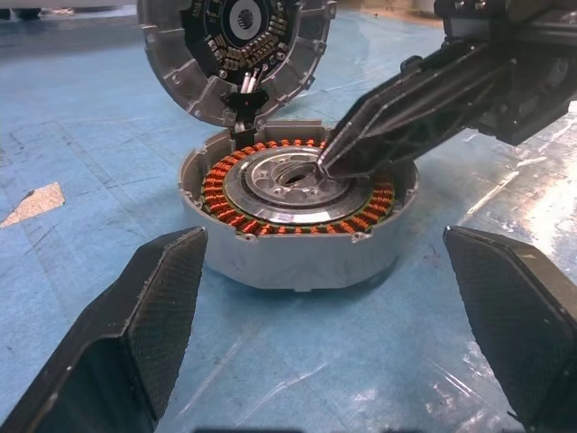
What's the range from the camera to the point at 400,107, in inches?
about 4.7 inches
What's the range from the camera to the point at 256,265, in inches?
about 4.6 inches
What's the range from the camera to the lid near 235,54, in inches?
about 6.5 inches
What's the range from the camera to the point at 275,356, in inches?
about 4.5 inches
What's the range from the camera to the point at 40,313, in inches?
about 4.9 inches
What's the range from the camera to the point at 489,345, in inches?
about 3.2 inches
